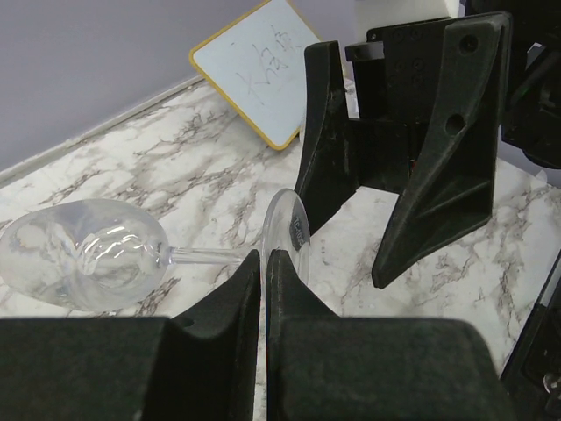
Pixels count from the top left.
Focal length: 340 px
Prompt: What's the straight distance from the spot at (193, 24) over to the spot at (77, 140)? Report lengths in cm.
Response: 31.8 centimeters

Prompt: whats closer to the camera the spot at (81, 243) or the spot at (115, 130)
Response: the spot at (81, 243)

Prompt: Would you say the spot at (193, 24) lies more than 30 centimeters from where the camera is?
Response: yes

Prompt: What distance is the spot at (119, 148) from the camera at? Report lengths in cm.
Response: 59.9 centimeters

